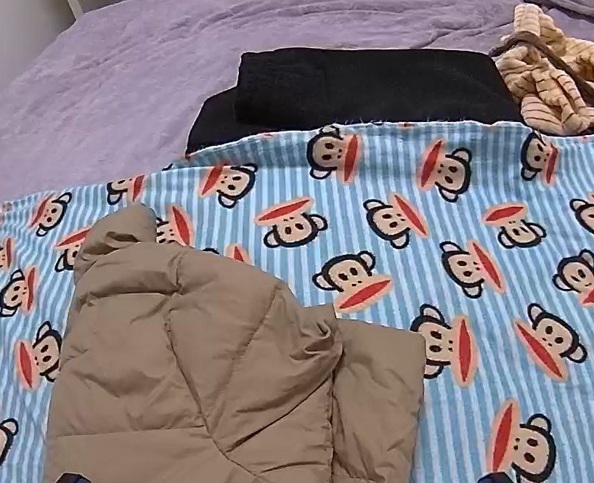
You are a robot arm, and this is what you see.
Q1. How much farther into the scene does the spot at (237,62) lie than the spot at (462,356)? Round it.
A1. 44 centimeters

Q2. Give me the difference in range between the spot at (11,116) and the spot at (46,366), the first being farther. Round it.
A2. 45 centimeters

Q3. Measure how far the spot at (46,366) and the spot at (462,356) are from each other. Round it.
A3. 44 centimeters

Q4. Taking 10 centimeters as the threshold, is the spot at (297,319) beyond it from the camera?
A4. yes

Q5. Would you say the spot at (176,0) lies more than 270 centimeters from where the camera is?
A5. no

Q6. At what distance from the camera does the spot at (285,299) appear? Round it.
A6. 33 centimeters

